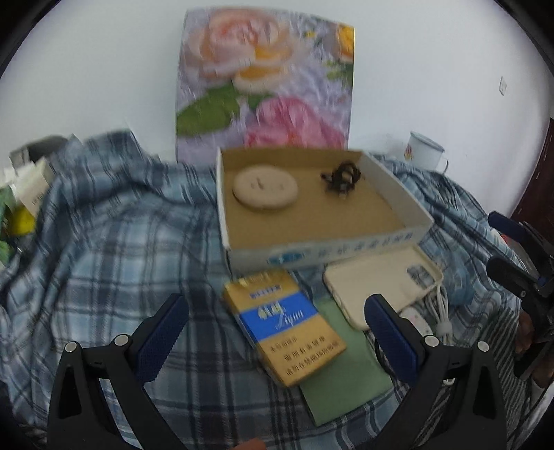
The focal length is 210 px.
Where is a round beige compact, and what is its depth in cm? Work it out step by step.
Location: (258, 186)
Endpoints: (233, 187), (297, 187)
Span in the image = 297 - 233 = 64 px
Physical span ≈ 8.0 cm
Depth = focal length × physical span / span in the image = 210 × 8.0 / 64 = 26.2 cm
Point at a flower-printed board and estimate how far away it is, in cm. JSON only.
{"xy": [264, 77], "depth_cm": 26.7}
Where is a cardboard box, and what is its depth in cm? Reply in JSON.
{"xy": [281, 324], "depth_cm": 13.2}
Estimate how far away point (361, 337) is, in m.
0.15
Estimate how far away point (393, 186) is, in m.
0.27
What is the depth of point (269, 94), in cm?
28.3
